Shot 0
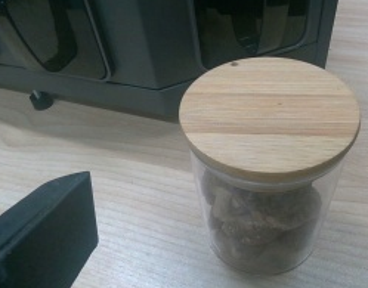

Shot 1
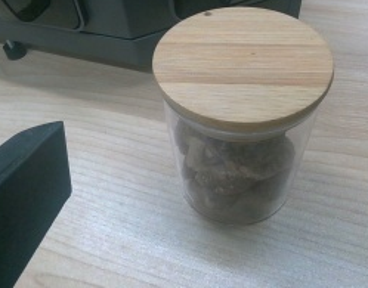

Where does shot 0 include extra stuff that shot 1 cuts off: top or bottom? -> Top.
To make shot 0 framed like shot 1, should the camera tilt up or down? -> Down.
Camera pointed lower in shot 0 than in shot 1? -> No.
